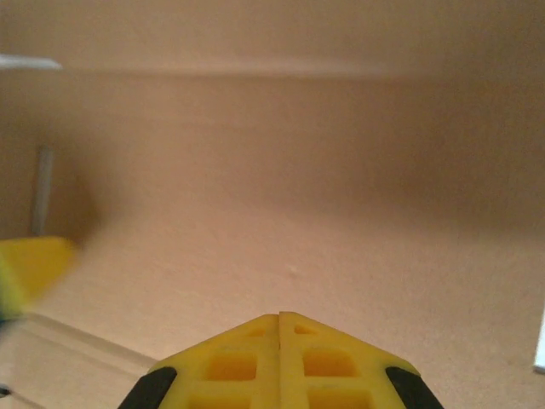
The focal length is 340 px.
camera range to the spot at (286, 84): 161 millimetres
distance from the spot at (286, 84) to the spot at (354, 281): 97 millimetres
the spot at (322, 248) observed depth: 155 millimetres
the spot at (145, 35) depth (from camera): 189 millimetres
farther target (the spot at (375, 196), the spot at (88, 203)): the spot at (88, 203)
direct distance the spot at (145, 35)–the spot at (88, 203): 104 millimetres
